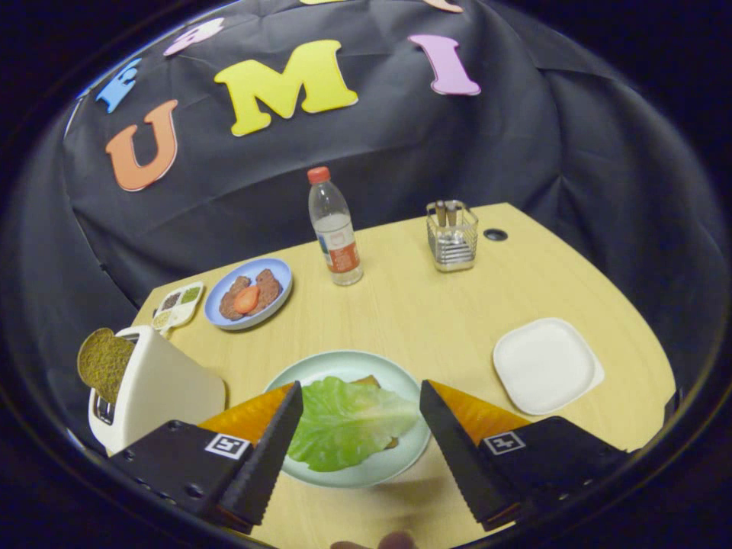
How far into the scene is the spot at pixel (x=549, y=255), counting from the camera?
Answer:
41.6 centimetres or so.
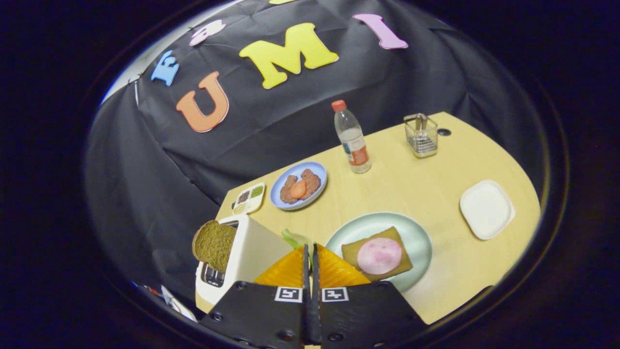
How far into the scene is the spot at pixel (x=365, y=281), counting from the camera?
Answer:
7.2 centimetres or so.
